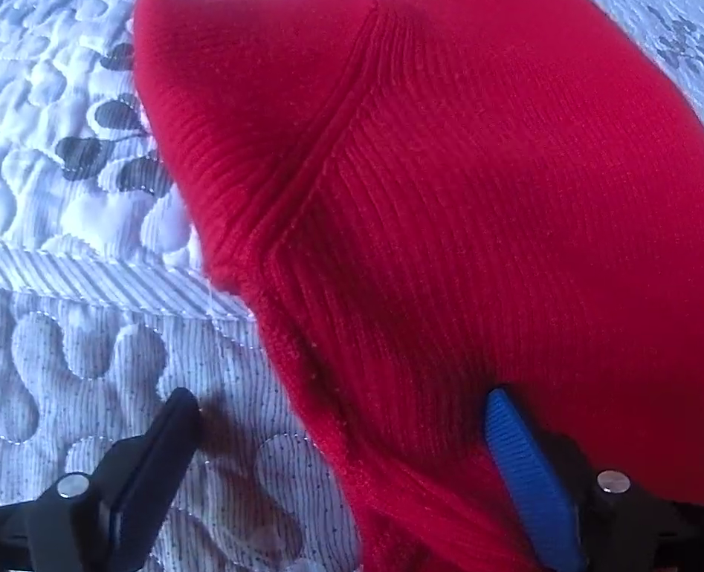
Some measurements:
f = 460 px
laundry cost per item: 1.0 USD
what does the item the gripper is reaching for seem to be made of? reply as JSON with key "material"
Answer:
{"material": "knit fabric"}
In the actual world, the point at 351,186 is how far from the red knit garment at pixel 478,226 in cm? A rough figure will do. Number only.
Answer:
4
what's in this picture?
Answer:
A red ribbed knit garment lying on a pale quilted bedspread, with two gripper fingers at the bottom of the frame.
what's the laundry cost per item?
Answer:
1.0 USD
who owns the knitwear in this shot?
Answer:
Can't tell from the photo.
